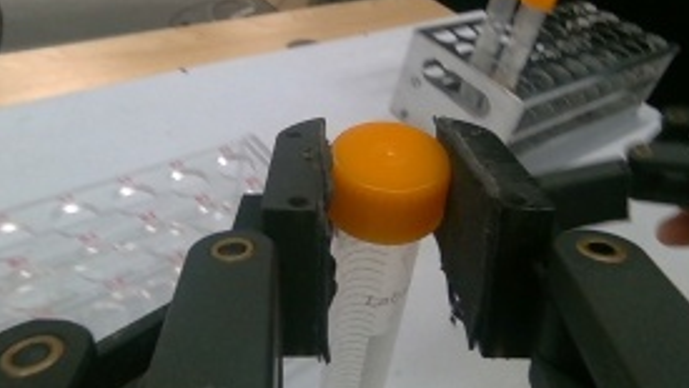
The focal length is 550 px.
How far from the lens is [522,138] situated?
389 millimetres

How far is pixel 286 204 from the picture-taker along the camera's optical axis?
79mm

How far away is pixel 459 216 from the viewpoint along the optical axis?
0.095 metres

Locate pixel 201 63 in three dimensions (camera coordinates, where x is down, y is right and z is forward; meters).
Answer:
(-0.117, -0.128, 0.476)

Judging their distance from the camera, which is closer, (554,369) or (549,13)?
(554,369)

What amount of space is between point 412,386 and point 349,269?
180 millimetres

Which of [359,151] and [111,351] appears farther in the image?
[359,151]

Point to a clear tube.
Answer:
(364,339)

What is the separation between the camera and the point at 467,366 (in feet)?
0.920

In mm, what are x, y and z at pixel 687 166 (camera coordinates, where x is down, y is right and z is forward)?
(-9, 107, 172)

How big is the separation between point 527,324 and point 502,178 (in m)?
0.022

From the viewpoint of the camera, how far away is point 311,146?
0.099 metres

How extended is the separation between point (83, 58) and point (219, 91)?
0.432 ft

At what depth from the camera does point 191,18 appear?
76.29 inches

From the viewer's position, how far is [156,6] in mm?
1955

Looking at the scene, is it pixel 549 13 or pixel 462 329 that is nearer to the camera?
pixel 462 329

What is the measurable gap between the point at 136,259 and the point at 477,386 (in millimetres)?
174

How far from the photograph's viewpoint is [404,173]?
98 mm
